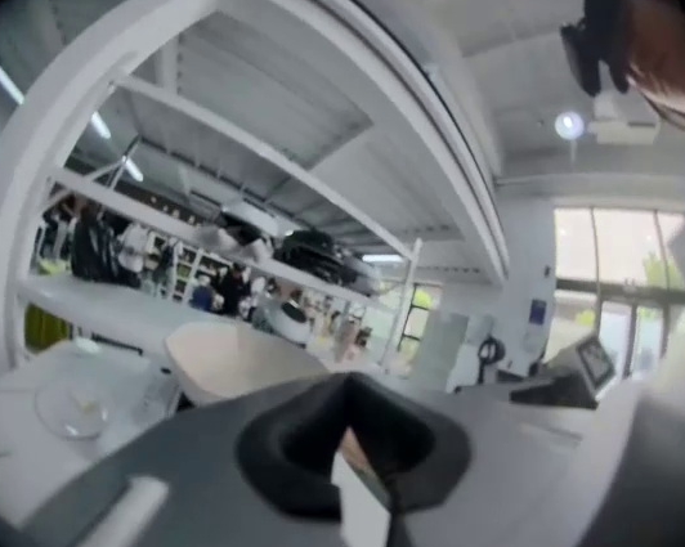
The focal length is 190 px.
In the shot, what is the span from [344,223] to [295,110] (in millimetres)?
1304

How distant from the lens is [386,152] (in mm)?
1678

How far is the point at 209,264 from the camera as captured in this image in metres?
4.43

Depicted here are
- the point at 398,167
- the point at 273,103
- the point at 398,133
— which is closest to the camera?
the point at 398,133

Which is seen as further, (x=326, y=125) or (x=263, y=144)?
(x=326, y=125)

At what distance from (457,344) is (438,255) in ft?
5.78

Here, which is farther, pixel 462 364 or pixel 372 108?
pixel 462 364

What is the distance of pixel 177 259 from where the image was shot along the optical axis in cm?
322.4

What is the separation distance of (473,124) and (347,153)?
302.0cm

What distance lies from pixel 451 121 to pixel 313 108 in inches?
46.21

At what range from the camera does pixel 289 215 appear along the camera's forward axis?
4.304ft

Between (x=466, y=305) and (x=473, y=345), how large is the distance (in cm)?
90.0

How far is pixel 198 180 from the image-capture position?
327.0 cm

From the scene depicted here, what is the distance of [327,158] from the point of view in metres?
1.76

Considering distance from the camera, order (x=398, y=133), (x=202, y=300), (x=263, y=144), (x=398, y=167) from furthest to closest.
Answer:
(x=202, y=300)
(x=398, y=167)
(x=398, y=133)
(x=263, y=144)

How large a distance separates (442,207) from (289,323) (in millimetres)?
2241

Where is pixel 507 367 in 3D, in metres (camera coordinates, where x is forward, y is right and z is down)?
(2.555, 2.889, 1.636)

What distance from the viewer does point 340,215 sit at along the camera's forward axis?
1067 mm

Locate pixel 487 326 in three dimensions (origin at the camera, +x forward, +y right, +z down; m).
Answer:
(2.961, 2.627, 0.952)

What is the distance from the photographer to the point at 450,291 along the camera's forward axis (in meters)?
3.99

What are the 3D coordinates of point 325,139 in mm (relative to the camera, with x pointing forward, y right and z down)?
(1753, -180, -1369)

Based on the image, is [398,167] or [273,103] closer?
[273,103]

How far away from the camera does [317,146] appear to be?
187.5cm
